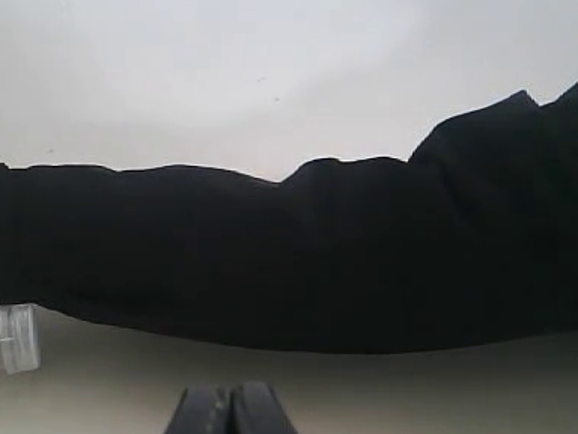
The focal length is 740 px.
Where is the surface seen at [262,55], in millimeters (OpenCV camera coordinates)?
(-24, -142, 656)

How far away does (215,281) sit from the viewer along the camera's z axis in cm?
39.3

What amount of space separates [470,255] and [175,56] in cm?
36.1

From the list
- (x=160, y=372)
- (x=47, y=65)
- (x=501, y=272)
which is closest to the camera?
(x=501, y=272)

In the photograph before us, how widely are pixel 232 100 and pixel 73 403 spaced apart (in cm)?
33.6

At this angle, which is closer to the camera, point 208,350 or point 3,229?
point 3,229

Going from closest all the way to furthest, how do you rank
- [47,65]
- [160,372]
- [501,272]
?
[501,272]
[160,372]
[47,65]

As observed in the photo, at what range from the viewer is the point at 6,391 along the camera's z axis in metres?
0.431

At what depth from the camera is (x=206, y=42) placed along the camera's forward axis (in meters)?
0.644

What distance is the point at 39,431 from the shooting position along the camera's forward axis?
40.3 centimetres

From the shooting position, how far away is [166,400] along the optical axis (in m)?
0.428

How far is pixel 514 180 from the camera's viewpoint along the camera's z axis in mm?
377

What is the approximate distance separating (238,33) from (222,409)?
0.572 meters

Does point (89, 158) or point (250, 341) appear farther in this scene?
point (89, 158)

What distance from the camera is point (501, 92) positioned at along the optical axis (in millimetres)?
708

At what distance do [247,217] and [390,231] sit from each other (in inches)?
2.93

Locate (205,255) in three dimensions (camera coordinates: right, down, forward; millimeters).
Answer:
(-44, 20, 392)

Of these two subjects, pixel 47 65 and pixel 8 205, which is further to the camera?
pixel 47 65

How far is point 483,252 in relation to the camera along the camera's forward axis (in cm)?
38.0

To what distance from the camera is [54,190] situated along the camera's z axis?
403 millimetres

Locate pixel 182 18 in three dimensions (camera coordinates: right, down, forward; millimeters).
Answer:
(-90, -168, 631)

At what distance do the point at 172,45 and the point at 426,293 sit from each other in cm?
35.7

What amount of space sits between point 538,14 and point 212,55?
0.937 ft
